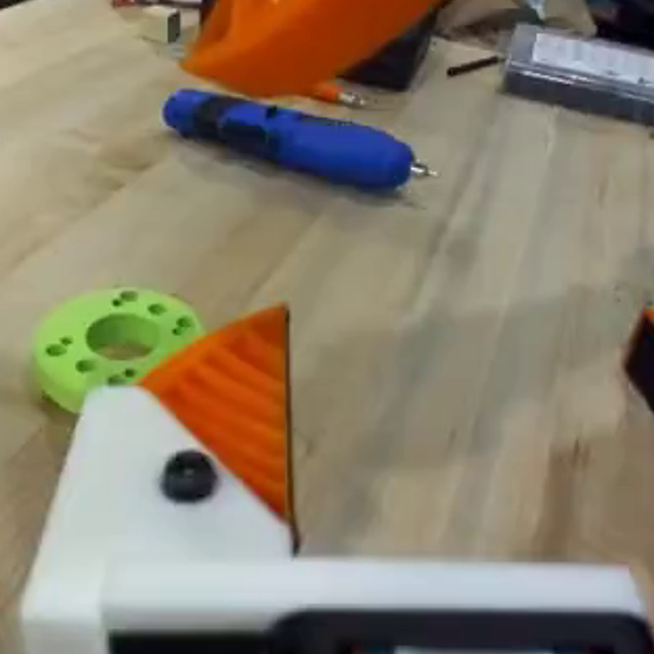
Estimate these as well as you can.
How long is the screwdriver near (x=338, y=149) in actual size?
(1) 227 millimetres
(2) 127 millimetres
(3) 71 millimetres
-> (1)
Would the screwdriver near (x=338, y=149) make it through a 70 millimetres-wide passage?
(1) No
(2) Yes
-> (2)
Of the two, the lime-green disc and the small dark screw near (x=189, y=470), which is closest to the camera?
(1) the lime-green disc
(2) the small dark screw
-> (2)
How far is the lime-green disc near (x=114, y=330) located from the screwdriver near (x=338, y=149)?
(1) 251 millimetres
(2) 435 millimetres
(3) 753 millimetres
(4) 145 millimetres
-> (1)
